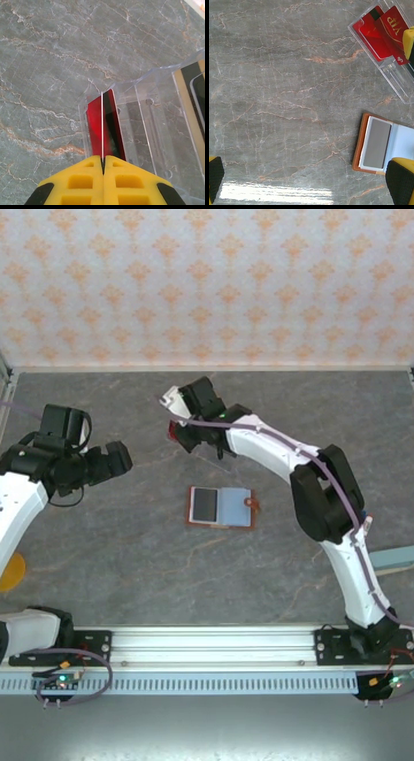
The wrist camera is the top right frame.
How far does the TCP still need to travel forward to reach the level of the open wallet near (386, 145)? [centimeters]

18.3

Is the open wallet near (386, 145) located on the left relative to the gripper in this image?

Nope.

